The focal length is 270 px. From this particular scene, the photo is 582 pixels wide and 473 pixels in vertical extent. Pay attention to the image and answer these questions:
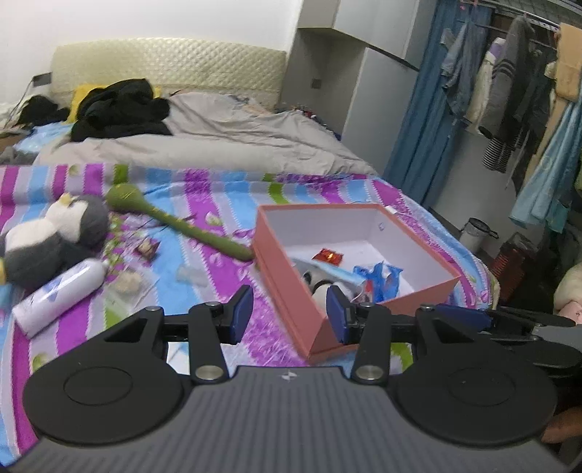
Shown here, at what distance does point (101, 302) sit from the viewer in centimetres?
39.3

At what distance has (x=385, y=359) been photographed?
6.4 cm

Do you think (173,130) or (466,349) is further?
(173,130)

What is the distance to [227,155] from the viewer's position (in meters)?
0.830

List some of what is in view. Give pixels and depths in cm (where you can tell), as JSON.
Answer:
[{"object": "rumpled grey duvet", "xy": [224, 138]}, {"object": "long green soft stalk-shaped toy", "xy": [174, 221], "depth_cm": 59.7}, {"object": "white plastic lotion bottle", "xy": [58, 295]}]

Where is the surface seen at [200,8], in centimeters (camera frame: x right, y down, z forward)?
(-64.8, -158.1, 140.8)

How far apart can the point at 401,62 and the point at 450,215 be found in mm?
1472

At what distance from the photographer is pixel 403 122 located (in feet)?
7.581

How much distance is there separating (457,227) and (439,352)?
2625 millimetres

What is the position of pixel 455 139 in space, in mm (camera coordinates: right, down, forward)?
(1455, -780, 1982)

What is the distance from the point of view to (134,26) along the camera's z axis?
4.123 feet

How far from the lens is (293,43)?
184.9 centimetres

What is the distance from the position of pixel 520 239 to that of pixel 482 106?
2.992 ft

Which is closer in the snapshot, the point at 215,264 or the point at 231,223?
the point at 215,264

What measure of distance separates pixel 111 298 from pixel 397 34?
242.5 cm

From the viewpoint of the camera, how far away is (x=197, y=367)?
61 mm

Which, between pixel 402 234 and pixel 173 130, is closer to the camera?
pixel 402 234

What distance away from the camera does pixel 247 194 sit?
0.801 metres
